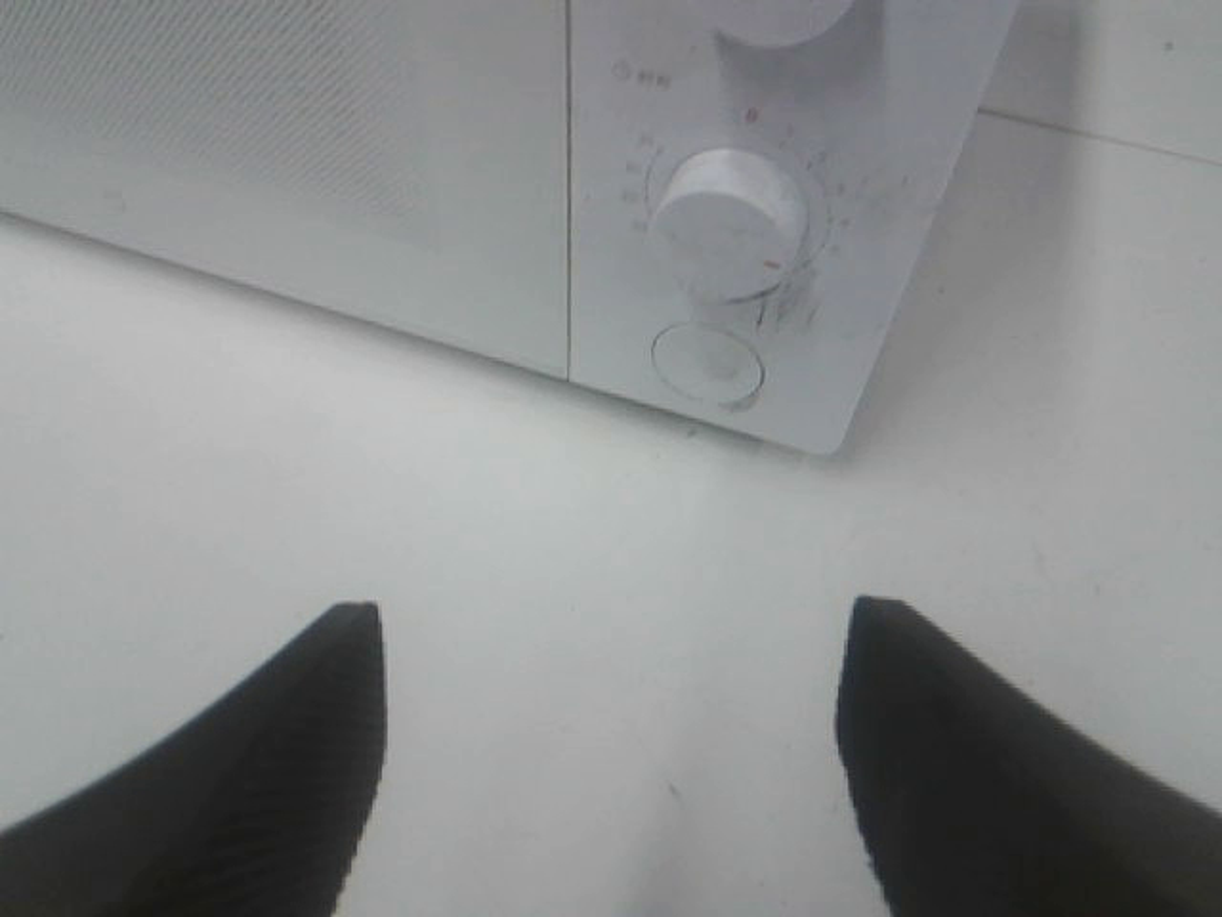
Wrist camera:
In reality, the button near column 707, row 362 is 35 mm wide.
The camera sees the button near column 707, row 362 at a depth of 296 mm.
